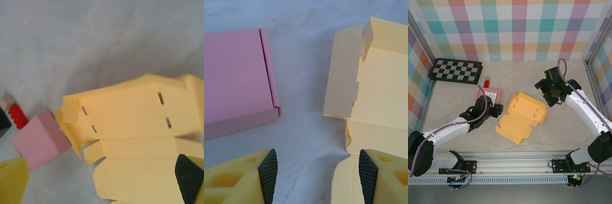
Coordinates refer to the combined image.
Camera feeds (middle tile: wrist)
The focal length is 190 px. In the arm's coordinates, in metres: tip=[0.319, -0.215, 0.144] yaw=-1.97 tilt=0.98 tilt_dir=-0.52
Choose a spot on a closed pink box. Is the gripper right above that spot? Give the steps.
Closed pink box: at (213, 83)
Where the gripper would land: (296, 179)
Error right in the picture ≈ -0.089 m
Error up in the picture ≈ 0.081 m
Picture right, in the arm's axes = (cos(yaw), sin(yaw)) = (cos(-1.97), sin(-1.97)) = (-0.389, -0.921)
Picture up, in the arm's axes = (-sin(yaw), cos(yaw)) = (0.921, -0.389)
Move = error right × picture right + error up × picture up = -0.089 × (-0.389, -0.921) + 0.081 × (0.921, -0.389) = (0.109, 0.050) m
New position = tip + move = (0.319, -0.215) + (0.109, 0.050) = (0.428, -0.165) m
Distance to move = √(0.109² + 0.050²) = 0.120 m
Lined up (within 0.02 m)? 0.120 ≥ 0.02, so no
